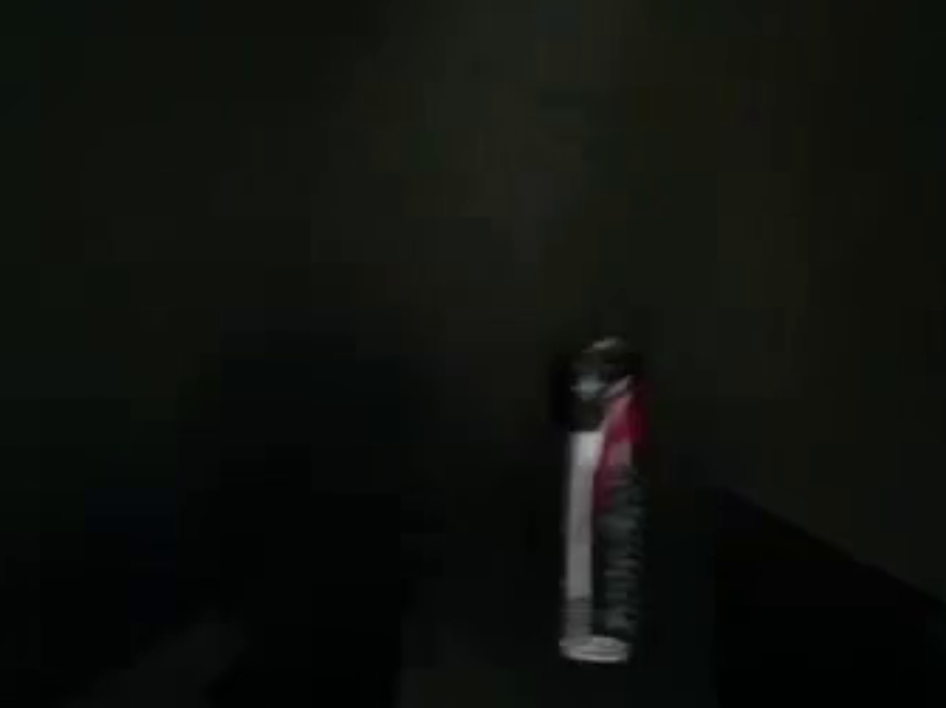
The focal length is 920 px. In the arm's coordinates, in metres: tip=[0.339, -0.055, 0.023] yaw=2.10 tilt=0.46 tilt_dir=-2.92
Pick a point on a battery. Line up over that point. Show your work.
Battery: pixel (605, 506)
Spot straight below the gripper: (498, 518)
Offset right in the image ~ 0.016 m
Offset up in the image ~ 0.002 m
Image right, in the arm's axes = (cos(yaw), sin(yaw)) = (cos(2.10), sin(2.10)) = (-0.505, 0.863)
Image up, in the arm's axes = (-sin(yaw), cos(yaw)) = (-0.863, -0.505)
Move = offset right * image right + offset up * image up = 0.016 * (-0.505, 0.863) + 0.002 * (-0.863, -0.505) = (-0.010, 0.013) m
Target = tip + move = (0.339, -0.055) + (-0.010, 0.013) = (0.329, -0.042) m
Distance to move = sqrt((-0.010)**2 + 0.013**2) = 0.016 m
Already lined up (within 0.02 m)? 0.016 < 0.02, so yes
